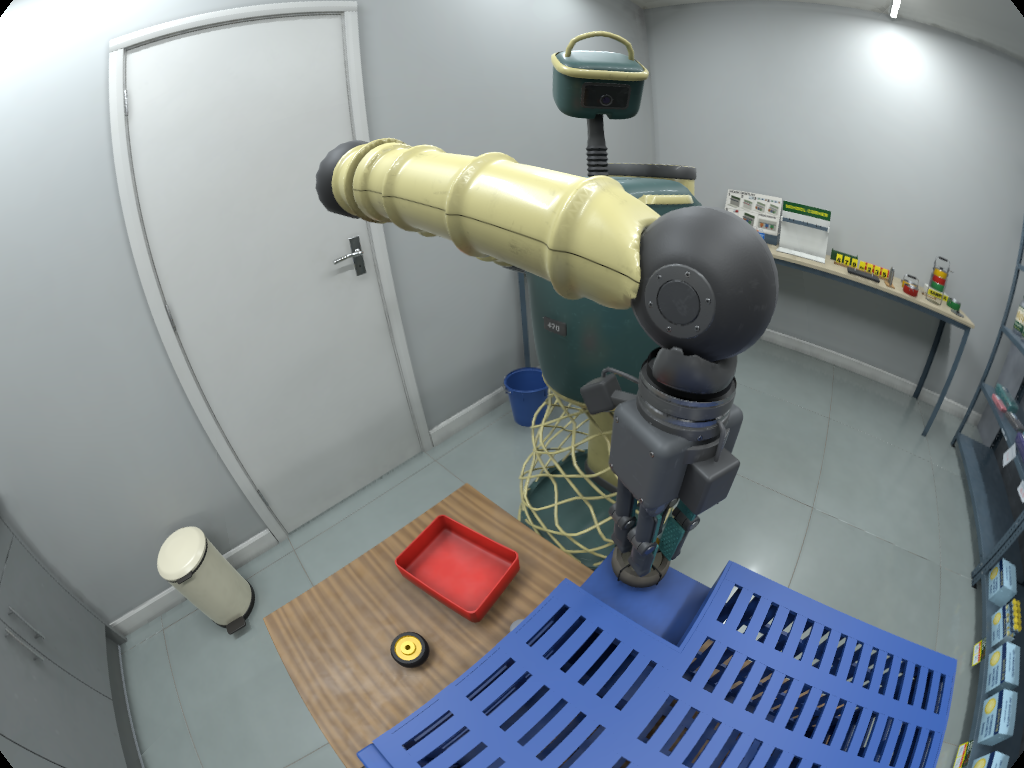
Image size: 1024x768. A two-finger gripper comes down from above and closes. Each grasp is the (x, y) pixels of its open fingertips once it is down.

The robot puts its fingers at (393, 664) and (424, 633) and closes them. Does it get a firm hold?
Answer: Yes

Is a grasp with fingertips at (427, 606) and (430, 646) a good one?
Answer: No

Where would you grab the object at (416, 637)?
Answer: [[393, 667], [430, 636]]

